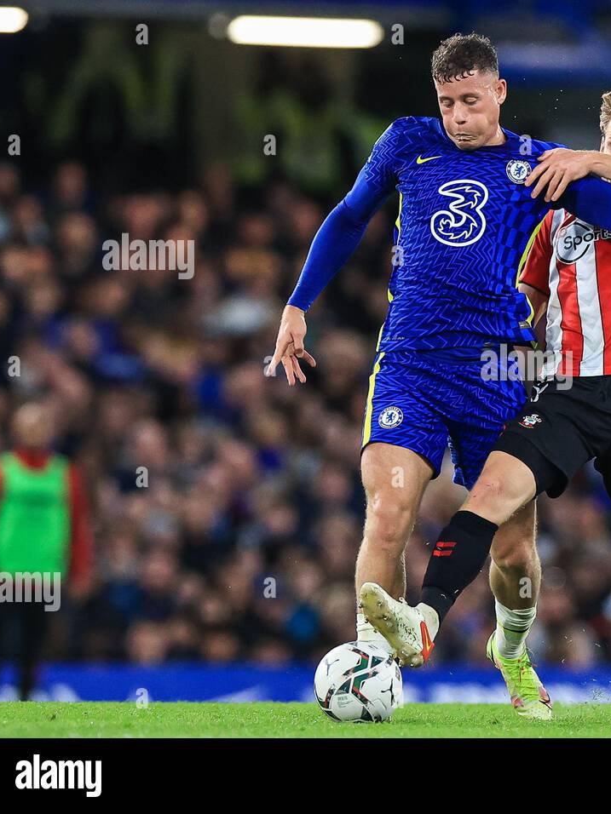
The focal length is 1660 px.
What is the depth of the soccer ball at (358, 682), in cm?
538.7
